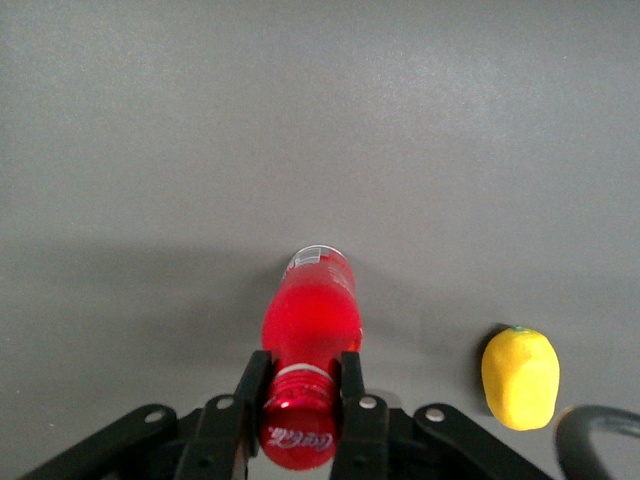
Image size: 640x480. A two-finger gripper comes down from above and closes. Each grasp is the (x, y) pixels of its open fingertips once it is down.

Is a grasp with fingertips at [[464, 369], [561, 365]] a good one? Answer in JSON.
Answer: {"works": true}

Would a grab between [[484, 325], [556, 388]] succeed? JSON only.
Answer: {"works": true}

